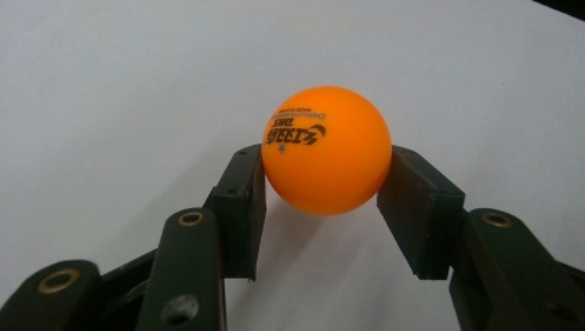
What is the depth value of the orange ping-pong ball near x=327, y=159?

6.9 cm.

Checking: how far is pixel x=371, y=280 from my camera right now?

12.4 cm.

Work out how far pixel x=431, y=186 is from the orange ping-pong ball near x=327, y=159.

2.6 cm.

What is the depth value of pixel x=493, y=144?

16.3 cm.

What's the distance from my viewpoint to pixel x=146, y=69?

16.4 cm.

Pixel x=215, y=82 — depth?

16.4 cm.

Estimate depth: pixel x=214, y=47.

17.6 cm.

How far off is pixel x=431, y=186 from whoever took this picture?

7.2 cm.

